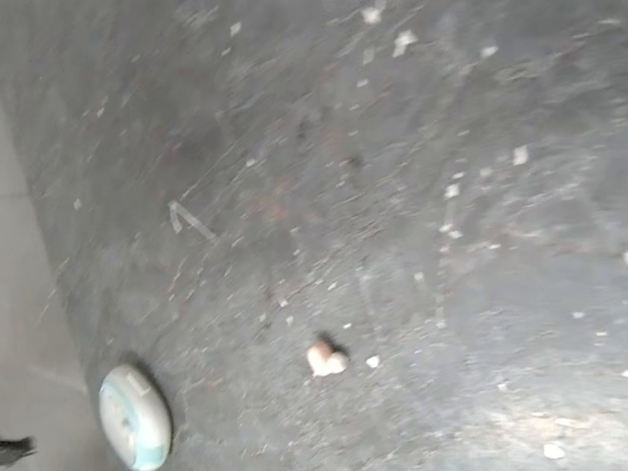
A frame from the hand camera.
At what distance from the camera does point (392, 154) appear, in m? 0.28m
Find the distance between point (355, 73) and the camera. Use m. 0.29m
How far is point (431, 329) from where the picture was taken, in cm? 27cm
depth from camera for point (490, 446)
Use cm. 26cm
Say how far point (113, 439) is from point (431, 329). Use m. 0.43m
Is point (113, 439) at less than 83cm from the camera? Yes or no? yes
